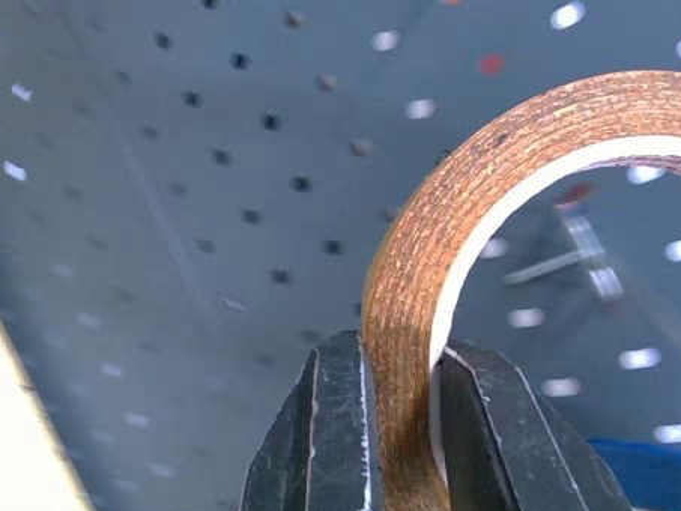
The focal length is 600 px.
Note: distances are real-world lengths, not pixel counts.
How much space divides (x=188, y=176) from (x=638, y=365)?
15.7cm

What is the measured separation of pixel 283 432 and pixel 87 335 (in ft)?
0.650

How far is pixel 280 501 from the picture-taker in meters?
0.061

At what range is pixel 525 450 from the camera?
6.6 centimetres

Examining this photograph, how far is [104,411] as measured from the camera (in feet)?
0.808

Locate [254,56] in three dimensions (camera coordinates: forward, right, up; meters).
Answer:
(0.195, -0.027, 0.064)

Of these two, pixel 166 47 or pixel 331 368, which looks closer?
pixel 331 368

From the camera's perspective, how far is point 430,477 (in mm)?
94

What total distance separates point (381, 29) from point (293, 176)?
5.2 cm

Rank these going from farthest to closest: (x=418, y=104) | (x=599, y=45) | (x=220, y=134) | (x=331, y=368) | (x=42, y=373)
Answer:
(x=42, y=373) > (x=220, y=134) > (x=418, y=104) > (x=599, y=45) > (x=331, y=368)

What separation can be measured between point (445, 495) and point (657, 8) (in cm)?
13.1

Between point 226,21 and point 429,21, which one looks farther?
point 226,21

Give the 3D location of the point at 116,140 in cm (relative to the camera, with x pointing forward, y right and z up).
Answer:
(22.2, -8.2, 4.2)

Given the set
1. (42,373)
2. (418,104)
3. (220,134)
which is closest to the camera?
(418,104)

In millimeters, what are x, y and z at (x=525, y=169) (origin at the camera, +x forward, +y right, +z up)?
(97, 30, 14)

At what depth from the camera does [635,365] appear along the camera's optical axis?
0.160 metres

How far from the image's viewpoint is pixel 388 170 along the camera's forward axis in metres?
0.183

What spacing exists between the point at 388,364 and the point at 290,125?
4.63 inches

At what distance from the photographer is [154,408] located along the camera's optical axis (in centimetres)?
23.6

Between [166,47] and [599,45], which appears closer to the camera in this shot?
[599,45]

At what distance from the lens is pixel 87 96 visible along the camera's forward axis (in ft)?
0.738

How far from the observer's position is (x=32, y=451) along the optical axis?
259 millimetres

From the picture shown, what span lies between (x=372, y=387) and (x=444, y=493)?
0.029 m
